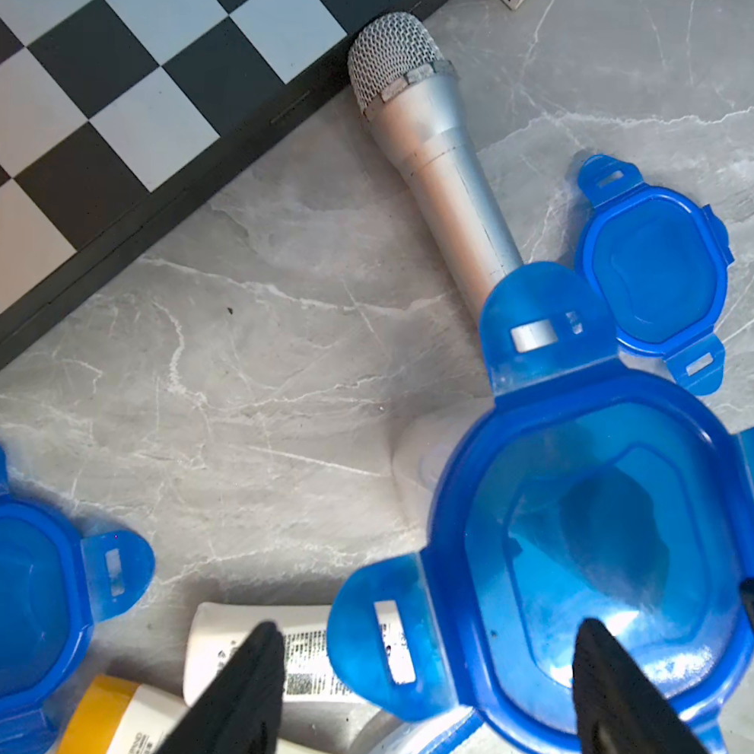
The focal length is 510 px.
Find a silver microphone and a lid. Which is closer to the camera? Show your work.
Silver microphone: at (437, 147), depth ≈ 23.1 cm
Lid: at (595, 551), depth ≈ 11.7 cm
Depths: 11.7 < 23.1
Closer: lid
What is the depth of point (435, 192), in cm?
23.8
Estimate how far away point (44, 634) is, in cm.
21.3
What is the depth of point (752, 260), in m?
0.302
